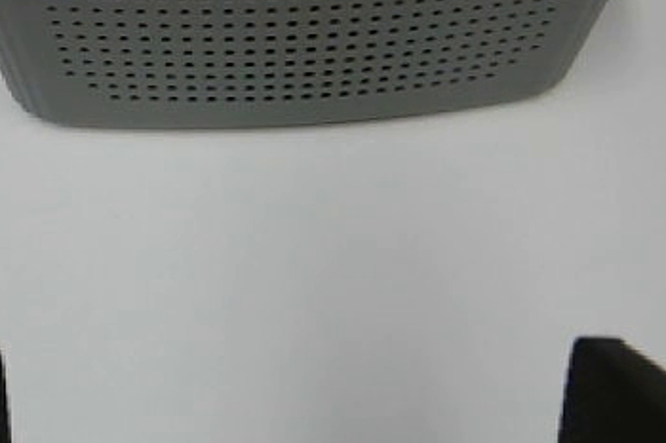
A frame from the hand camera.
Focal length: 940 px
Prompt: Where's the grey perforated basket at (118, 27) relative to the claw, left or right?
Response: left

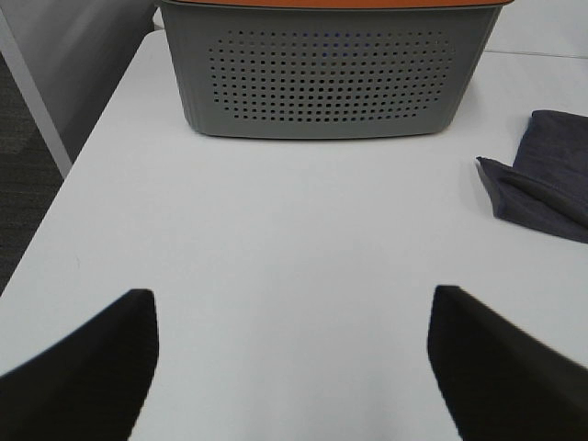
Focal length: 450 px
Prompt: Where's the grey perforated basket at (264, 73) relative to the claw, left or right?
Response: left

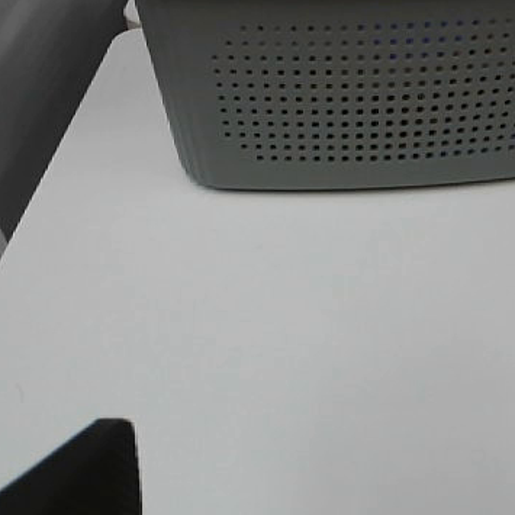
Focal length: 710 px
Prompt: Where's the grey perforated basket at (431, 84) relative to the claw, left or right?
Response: right

